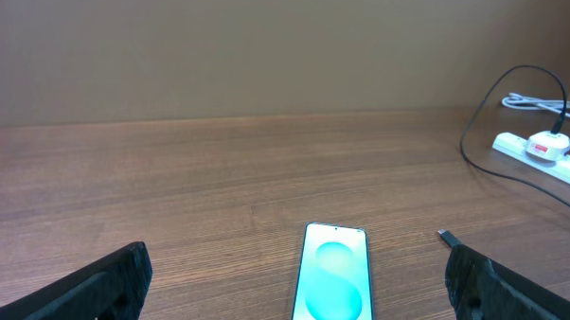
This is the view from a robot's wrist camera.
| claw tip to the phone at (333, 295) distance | 0.204 m. |
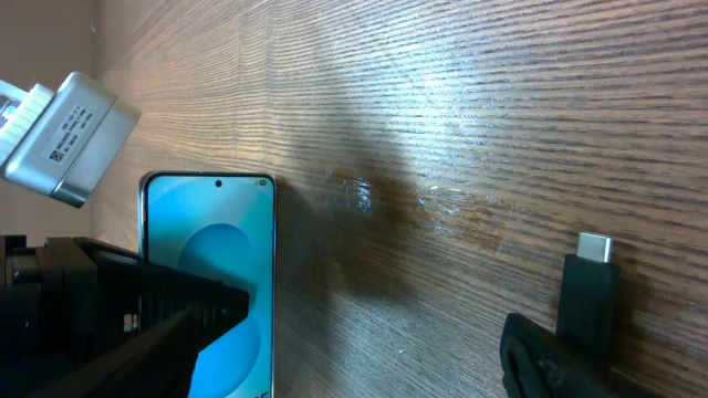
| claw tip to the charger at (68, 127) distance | 0.106 m. |
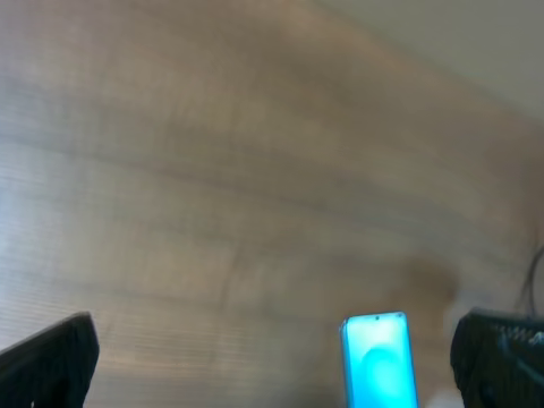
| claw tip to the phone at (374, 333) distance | 0.250 m. |
